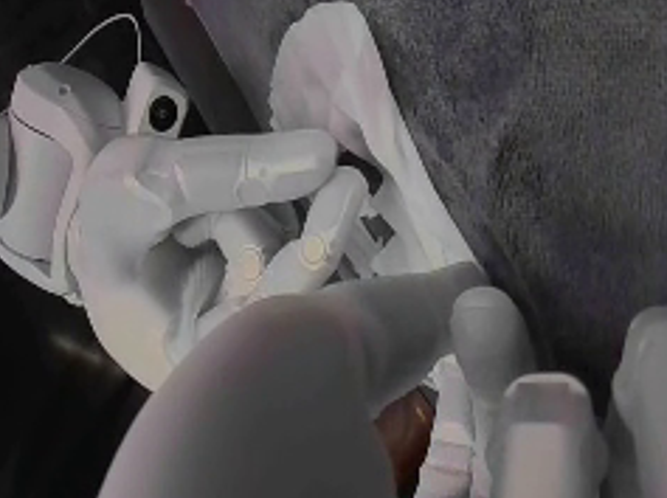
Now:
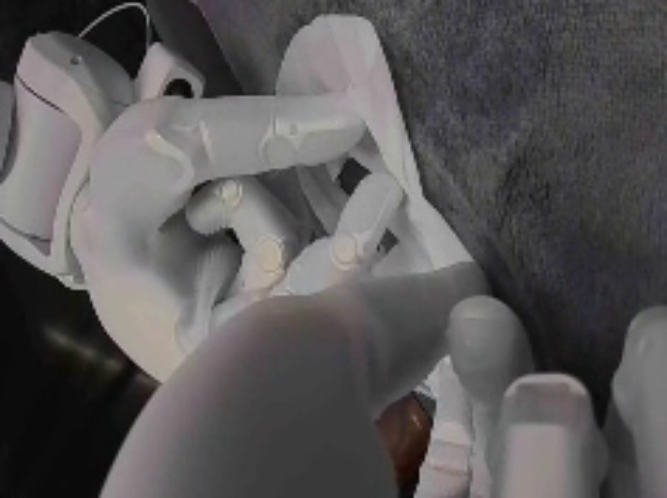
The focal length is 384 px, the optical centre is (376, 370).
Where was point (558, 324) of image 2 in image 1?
[555, 309]
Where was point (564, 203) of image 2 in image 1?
[555, 185]
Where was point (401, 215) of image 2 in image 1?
[394, 208]
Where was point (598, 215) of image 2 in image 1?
[589, 194]
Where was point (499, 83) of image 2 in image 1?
[486, 66]
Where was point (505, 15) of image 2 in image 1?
out of view
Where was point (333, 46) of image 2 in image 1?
[325, 37]
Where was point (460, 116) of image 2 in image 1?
[450, 103]
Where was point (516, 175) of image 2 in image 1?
[507, 159]
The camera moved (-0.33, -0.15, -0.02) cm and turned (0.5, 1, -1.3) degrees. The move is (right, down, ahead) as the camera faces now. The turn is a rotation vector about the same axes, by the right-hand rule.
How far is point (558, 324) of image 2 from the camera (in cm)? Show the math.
In image 1: (555, 309)
Lens distortion: too large to triangulate
Depth by eye ≈ 10.9 cm
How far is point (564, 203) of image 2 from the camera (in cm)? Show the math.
In image 1: (555, 185)
Lens distortion: too large to triangulate
Depth by eye ≈ 8.2 cm
